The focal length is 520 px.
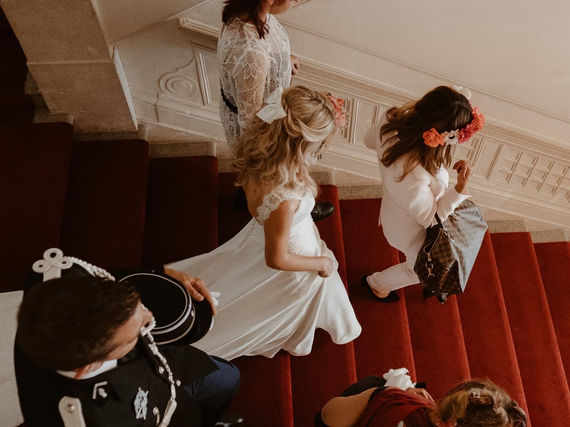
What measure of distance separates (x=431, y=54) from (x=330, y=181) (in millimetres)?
1095

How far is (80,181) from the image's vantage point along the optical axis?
3.27m

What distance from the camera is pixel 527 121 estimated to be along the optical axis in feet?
12.0

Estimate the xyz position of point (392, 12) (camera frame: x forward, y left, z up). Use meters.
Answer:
(3.10, -0.63, 1.18)

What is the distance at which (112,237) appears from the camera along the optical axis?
10.0 ft

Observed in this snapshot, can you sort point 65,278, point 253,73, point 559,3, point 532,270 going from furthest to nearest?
point 532,270 > point 559,3 > point 253,73 > point 65,278

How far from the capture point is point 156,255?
317cm

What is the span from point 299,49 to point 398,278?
1550 millimetres

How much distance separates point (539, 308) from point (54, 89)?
11.7 ft

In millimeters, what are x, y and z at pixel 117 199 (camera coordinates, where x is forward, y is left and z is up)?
(3196, 1011, 83)

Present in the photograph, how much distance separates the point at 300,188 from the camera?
88.8 inches

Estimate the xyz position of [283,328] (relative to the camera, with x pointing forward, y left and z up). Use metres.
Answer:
(2.80, 0.01, -0.62)

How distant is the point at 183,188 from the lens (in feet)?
11.2

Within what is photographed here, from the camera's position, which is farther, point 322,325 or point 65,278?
point 322,325

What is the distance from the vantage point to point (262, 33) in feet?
8.18

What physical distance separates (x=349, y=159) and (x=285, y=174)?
1.66 meters

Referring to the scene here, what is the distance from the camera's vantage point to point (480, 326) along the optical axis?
353 centimetres

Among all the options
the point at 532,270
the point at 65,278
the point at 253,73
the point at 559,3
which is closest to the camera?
the point at 65,278

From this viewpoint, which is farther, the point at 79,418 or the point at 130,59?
the point at 130,59

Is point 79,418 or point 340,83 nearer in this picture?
point 79,418

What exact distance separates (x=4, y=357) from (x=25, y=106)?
1.75 meters

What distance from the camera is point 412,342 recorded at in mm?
3326

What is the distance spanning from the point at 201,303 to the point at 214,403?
0.60 metres
